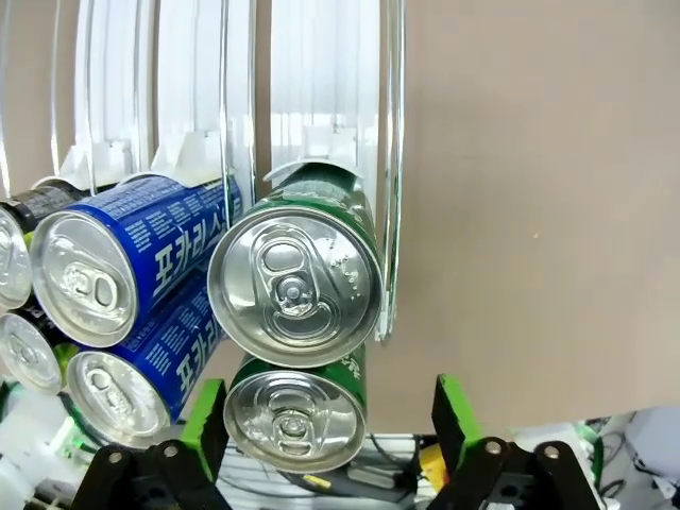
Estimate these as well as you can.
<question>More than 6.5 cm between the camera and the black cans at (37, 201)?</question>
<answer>yes</answer>
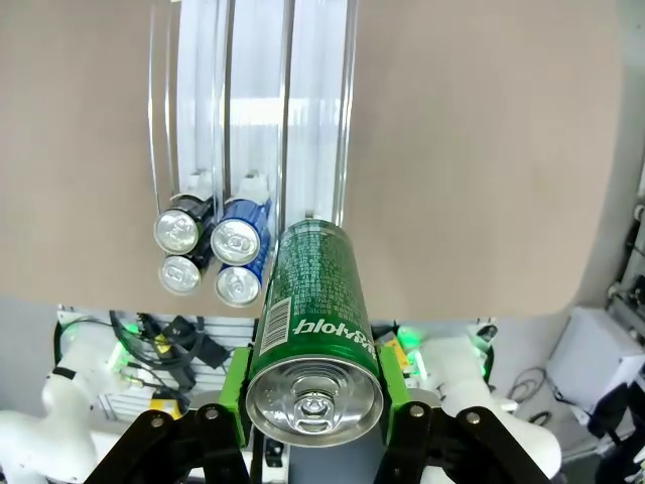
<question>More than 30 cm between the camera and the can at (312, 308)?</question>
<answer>no</answer>
